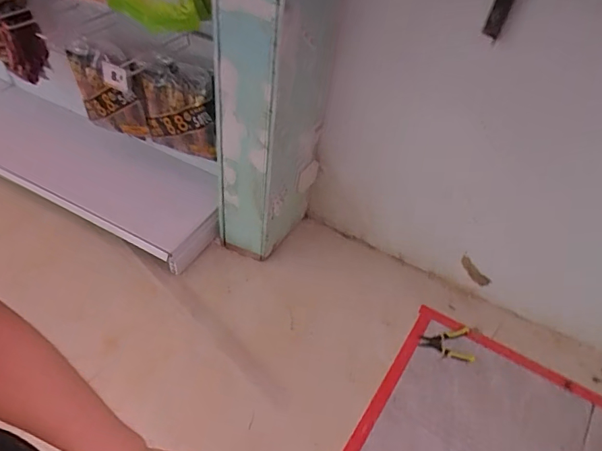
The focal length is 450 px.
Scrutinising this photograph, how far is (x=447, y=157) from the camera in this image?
4.355 feet

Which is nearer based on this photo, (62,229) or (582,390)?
(582,390)

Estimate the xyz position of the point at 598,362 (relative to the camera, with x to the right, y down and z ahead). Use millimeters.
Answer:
(852, 393, 1309)

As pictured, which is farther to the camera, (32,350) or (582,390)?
(582,390)

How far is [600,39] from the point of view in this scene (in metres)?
0.929

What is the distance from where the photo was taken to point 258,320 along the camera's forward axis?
137.5 cm

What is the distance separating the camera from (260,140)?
1.144 meters

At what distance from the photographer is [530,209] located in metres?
1.336

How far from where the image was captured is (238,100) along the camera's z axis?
108.7 cm

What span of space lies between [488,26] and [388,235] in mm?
772

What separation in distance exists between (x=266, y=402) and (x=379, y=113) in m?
0.847

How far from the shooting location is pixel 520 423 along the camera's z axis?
1.218 m

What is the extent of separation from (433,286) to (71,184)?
164.7 cm

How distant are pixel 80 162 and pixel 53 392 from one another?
189.4cm

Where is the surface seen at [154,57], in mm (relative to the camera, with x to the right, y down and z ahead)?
(-406, -466, 1239)

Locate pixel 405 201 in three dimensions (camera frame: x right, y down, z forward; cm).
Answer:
(33.7, -7.7, 146.6)

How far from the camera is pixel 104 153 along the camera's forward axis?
6.504 ft

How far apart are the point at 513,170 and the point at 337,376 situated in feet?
2.510

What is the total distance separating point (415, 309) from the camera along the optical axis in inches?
54.81

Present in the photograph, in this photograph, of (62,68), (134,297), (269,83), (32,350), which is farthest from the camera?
(62,68)

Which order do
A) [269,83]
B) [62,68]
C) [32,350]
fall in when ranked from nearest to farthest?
[32,350], [269,83], [62,68]

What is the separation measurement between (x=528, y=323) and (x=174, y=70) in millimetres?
1276

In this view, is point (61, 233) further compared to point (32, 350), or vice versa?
point (61, 233)
